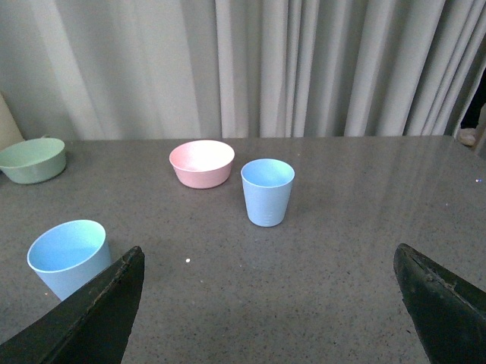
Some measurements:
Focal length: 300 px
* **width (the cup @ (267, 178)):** 6.5 centimetres.
